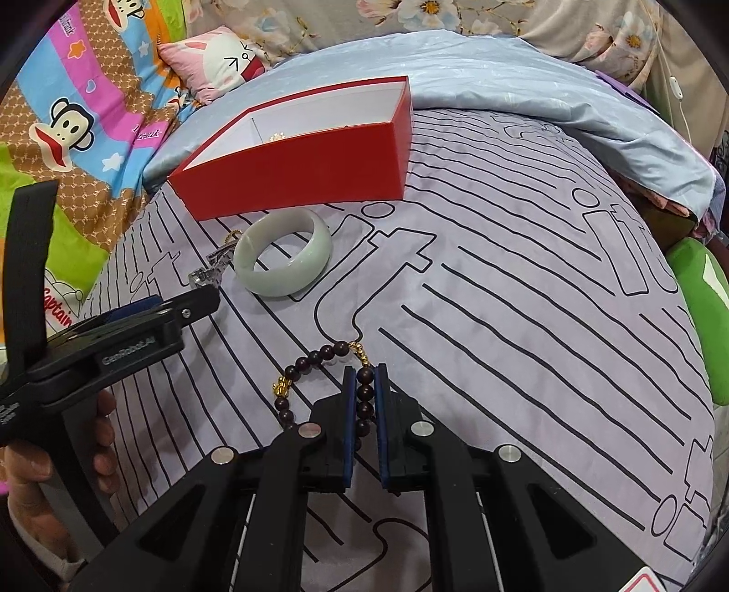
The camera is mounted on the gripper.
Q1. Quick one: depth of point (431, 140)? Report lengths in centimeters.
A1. 25.7

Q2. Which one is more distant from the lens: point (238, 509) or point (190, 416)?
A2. point (190, 416)

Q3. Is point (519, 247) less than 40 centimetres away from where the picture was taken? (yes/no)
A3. Yes.

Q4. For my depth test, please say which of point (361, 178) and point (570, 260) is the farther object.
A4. point (361, 178)

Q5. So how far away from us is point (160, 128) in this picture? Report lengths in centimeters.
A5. 46.3

